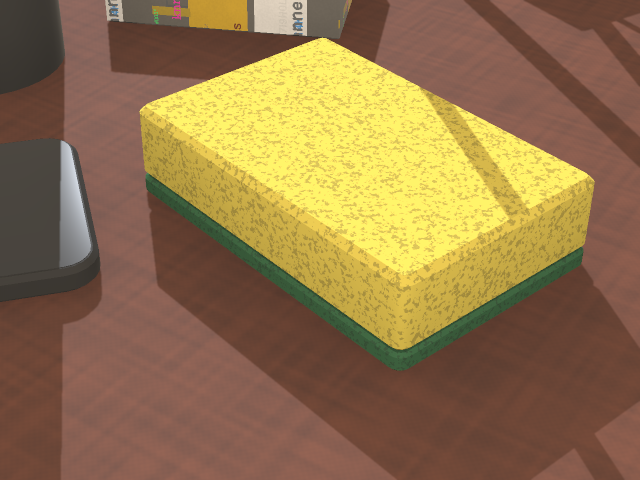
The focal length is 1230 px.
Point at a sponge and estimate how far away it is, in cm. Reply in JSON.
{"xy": [367, 196], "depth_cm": 32.5}
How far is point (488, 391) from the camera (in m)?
0.31
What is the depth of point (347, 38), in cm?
46.8
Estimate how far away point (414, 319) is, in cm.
30.4
